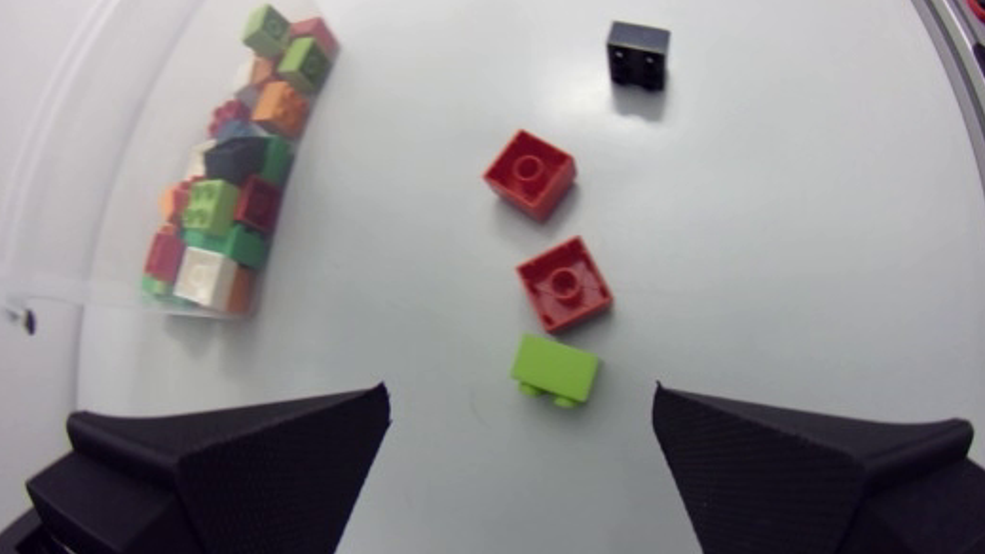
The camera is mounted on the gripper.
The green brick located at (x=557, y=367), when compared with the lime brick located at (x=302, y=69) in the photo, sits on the right.
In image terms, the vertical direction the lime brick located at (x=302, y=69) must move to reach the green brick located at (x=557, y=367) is down.
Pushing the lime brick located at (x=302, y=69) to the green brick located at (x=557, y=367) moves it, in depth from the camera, closer
